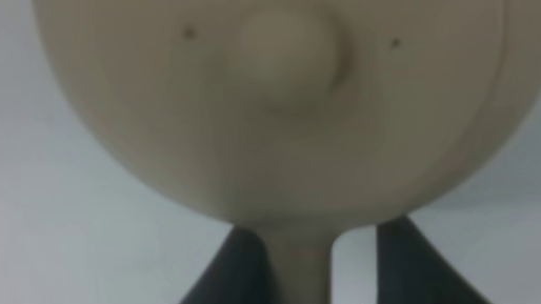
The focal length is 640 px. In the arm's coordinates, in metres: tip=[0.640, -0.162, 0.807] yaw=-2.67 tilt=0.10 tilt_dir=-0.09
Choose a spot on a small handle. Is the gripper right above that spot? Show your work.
Small handle: at (301, 289)
Going straight down, the gripper lands at: (306, 244)
Gap right in the image ~ 0.000 m
Gap up in the image ~ -0.001 m
Image right, in the arm's axes = (cos(yaw), sin(yaw)) = (cos(-2.67), sin(-2.67)) = (-0.891, -0.454)
Image up, in the arm's axes = (-sin(yaw), cos(yaw)) = (0.454, -0.891)
Move = gap right * image right + gap up * image up = 0.000 * (-0.891, -0.454) + (-0.001) * (0.454, -0.891) = (0.000, 0.001) m
New position = tip + move = (0.640, -0.162) + (0.000, 0.001) = (0.640, -0.161) m
Length of the move = sqrt(0.000**2 + 0.001**2) = 0.001 m
Lined up (within 0.02 m)? 0.001 < 0.02, so yes
